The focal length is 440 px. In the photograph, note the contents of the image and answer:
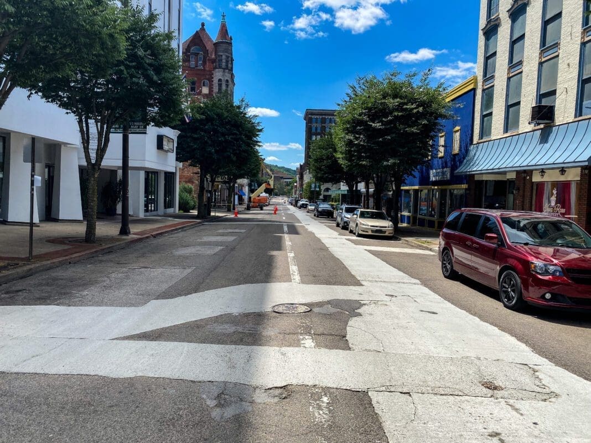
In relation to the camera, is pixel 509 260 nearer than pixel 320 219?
Yes

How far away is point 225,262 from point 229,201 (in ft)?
137

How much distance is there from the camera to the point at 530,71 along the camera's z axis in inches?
693

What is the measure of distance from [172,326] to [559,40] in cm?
1727

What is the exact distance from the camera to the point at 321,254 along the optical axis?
13.6 m

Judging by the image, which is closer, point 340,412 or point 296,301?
point 340,412

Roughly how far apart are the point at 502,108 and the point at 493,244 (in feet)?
45.2

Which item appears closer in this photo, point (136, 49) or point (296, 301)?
point (296, 301)

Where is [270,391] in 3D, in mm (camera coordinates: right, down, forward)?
(-224, 1513, 3910)

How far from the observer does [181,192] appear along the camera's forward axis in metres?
41.0

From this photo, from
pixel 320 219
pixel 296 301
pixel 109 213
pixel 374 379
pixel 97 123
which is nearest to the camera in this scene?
pixel 374 379

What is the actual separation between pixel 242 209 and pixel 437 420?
57.1 metres

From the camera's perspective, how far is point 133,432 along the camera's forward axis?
10.5 feet

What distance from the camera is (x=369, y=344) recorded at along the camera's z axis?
5293mm

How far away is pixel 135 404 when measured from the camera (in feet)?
11.9

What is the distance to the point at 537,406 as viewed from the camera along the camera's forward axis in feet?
12.5

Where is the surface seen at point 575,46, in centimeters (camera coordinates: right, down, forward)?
(965, -603, 1520)

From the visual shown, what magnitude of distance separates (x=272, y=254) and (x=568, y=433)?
10.2 m

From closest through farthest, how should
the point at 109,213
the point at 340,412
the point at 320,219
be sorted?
the point at 340,412, the point at 109,213, the point at 320,219

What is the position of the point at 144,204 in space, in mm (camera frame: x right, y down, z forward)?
(-10077, -1142, 29328)

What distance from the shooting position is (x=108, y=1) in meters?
9.55

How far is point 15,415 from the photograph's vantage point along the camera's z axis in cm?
342

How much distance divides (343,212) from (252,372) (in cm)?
2317
